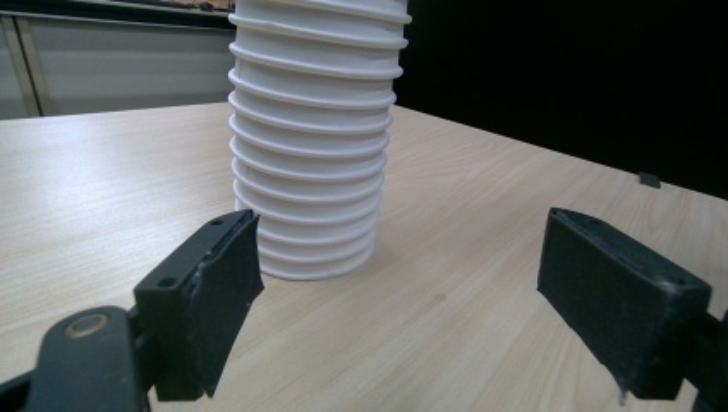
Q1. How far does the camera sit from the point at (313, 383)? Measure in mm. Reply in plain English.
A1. The z-distance from the camera to the point at (313, 383) is 150mm.

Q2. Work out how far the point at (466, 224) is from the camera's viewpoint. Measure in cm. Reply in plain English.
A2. In camera coordinates, the point at (466, 224) has a depth of 28.9cm.

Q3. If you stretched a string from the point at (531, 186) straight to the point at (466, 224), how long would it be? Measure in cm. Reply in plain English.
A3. The straight-line distance between the point at (531, 186) and the point at (466, 224) is 13.3cm.

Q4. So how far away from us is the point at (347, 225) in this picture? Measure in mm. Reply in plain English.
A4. The depth of the point at (347, 225) is 202mm.

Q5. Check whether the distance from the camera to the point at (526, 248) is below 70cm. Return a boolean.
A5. True

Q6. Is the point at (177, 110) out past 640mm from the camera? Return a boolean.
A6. False

